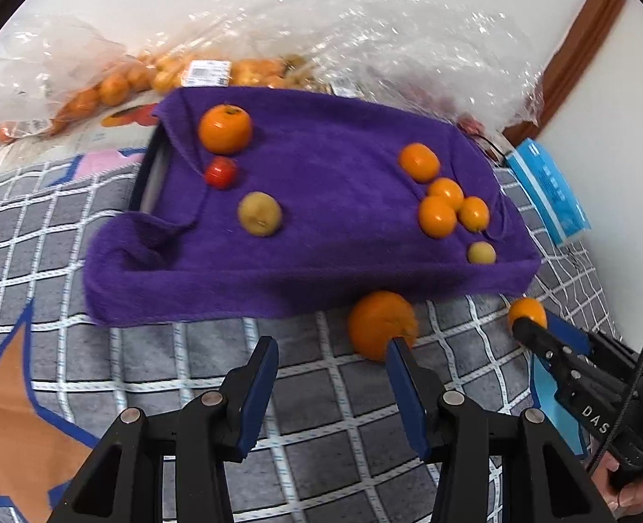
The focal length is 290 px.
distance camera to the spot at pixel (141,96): 0.25 m
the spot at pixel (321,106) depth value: 0.26 m
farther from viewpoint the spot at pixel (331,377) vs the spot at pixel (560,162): the spot at pixel (560,162)
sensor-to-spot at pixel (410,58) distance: 0.25 m
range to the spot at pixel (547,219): 0.30 m
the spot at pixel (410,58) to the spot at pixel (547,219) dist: 0.28 m
